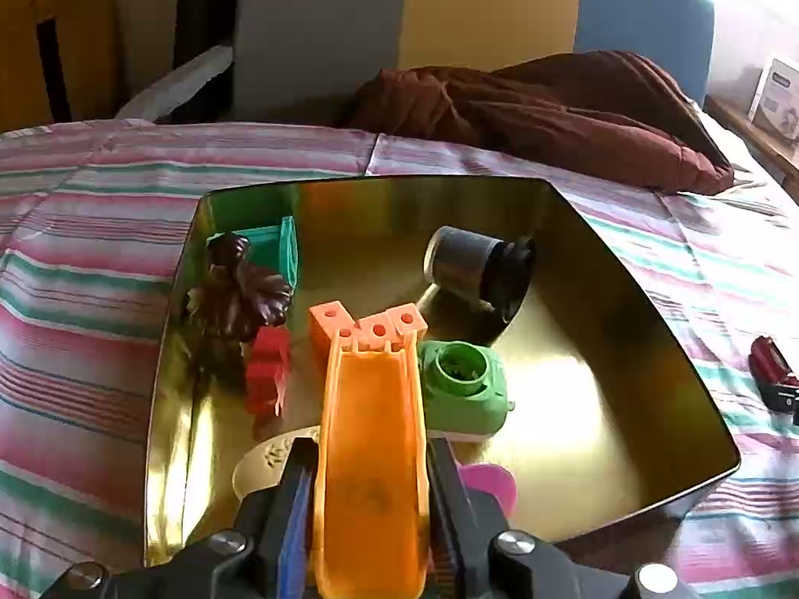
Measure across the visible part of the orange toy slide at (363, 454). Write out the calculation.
Real size ~ 2.6 cm
Edge pixels: (319, 452), (425, 457)
Size in the image = sqrt((425 - 319)**2 + (457 - 452)**2) = 106 px
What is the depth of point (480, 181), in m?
0.356
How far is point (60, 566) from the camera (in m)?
0.179
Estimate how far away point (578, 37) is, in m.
0.825
